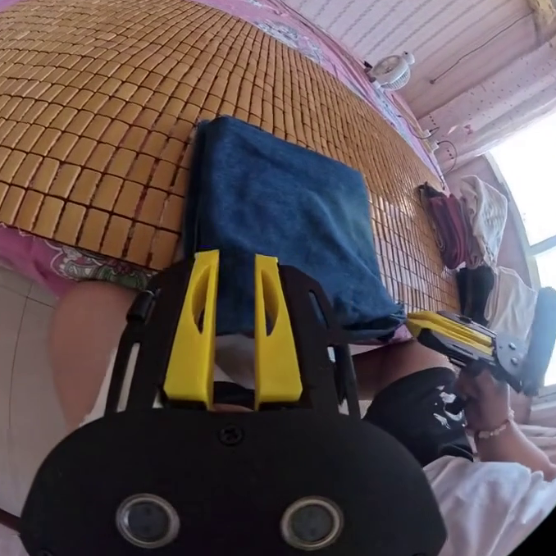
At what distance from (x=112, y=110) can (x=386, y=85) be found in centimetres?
134.1

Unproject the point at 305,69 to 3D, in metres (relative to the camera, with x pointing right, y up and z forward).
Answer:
(0.107, 0.586, 0.492)

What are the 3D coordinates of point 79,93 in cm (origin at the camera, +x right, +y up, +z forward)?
(-22.7, 21.7, 14.5)

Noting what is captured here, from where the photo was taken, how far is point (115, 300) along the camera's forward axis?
18.3 cm

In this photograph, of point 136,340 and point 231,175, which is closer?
point 136,340

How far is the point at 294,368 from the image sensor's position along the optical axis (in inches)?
2.84

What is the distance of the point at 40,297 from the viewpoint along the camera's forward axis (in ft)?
1.294

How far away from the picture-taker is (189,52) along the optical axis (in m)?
0.260

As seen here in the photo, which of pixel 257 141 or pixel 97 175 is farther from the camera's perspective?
pixel 257 141

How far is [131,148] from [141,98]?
0.089m

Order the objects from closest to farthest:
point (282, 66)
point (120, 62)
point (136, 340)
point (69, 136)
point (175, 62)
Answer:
point (136, 340), point (69, 136), point (120, 62), point (175, 62), point (282, 66)

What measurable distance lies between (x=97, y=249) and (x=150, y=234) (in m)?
0.051

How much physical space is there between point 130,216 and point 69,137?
0.396 ft

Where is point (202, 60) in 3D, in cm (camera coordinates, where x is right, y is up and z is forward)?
(-11.6, 37.7, 27.1)

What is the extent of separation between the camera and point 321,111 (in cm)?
45.2

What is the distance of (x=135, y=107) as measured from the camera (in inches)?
7.41

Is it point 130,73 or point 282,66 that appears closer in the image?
point 130,73

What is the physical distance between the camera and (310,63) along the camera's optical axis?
0.535 meters

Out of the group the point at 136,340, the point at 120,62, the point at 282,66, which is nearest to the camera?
the point at 136,340

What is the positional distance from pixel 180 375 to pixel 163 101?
0.314 meters

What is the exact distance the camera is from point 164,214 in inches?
7.60

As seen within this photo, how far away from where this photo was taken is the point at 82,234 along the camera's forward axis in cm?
14.8

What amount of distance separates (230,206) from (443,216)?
2.446 feet
